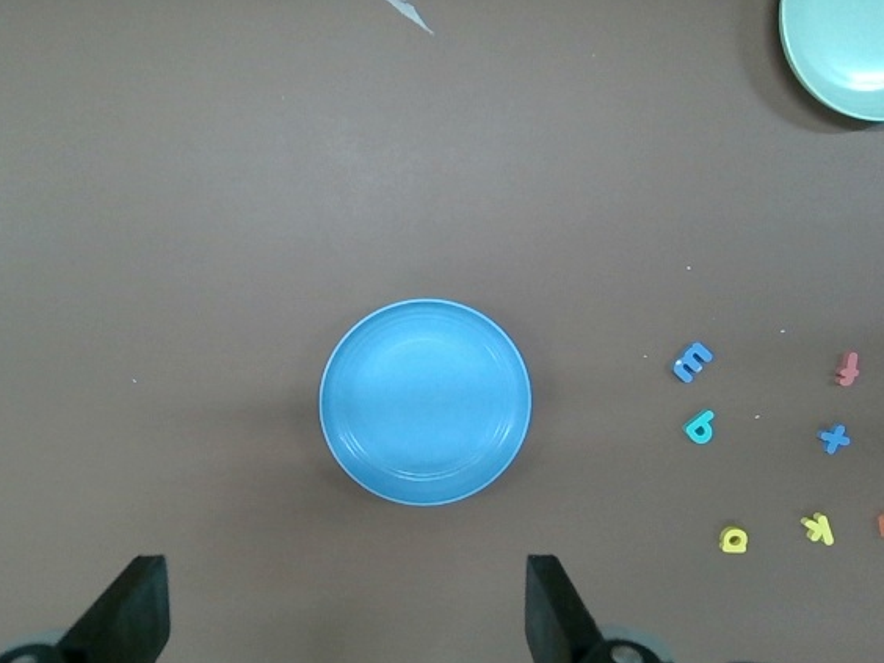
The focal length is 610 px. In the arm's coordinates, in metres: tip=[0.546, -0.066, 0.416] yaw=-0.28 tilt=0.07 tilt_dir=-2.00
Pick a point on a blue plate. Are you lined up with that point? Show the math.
Blue plate: at (425, 394)
Spot straight below the gripper: (380, 336)
Offset right in the image ≈ 0.041 m
Offset up in the image ≈ -0.057 m
Image right, in the arm's axes = (cos(yaw), sin(yaw)) = (cos(-0.28), sin(-0.28)) = (0.961, -0.276)
Image up, in the arm's axes = (-sin(yaw), cos(yaw)) = (0.276, 0.961)
Move = offset right × image right + offset up × image up = 0.041 × (0.961, -0.276) + (-0.057) × (0.276, 0.961) = (0.024, -0.066) m
Goal = tip + move = (0.546, -0.066) + (0.024, -0.066) = (0.570, -0.132) m
Distance to move = √(0.024² + (-0.066)²) = 0.070 m
Lined up (within 0.02 m)? 0.070 ≥ 0.02, so no
